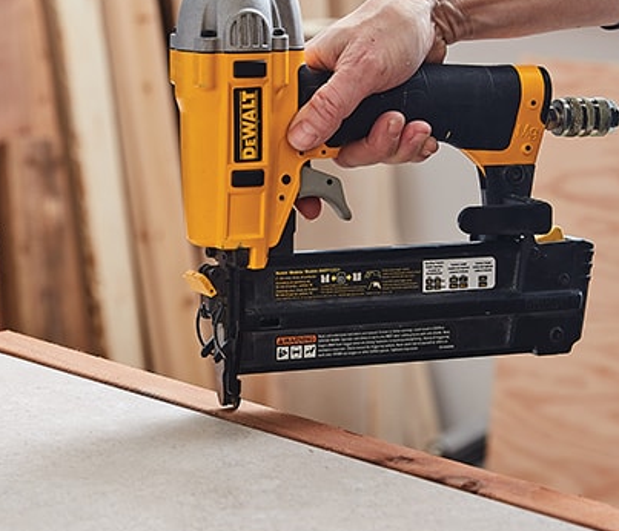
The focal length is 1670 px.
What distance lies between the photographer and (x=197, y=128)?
148cm

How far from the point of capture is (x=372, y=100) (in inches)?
60.6

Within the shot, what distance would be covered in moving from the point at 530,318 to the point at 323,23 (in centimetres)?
192

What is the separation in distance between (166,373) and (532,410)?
749 millimetres

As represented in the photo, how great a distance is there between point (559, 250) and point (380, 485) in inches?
14.5

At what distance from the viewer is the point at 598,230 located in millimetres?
3229

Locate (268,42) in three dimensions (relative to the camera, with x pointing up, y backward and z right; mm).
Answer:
(195, -1471, -36)

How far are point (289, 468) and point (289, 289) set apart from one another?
0.20 meters

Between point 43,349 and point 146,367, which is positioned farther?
point 146,367

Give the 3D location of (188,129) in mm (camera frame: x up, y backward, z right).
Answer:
(120, -1491, -107)

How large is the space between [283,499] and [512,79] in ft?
1.62

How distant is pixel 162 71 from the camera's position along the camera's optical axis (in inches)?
133

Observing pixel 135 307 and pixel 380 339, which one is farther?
pixel 135 307

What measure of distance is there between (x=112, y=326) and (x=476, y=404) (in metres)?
0.94

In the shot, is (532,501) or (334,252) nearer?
(532,501)

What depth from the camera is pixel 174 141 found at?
11.1 ft

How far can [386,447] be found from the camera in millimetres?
1464

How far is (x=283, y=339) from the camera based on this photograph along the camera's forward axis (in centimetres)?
154

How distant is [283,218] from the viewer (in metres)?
1.52

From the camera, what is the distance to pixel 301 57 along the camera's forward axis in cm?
151

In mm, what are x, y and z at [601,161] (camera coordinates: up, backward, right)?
(201, -3229, 566)

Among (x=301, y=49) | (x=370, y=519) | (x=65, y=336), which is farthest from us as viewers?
(x=65, y=336)

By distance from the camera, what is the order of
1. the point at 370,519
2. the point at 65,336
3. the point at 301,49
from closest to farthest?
the point at 370,519, the point at 301,49, the point at 65,336
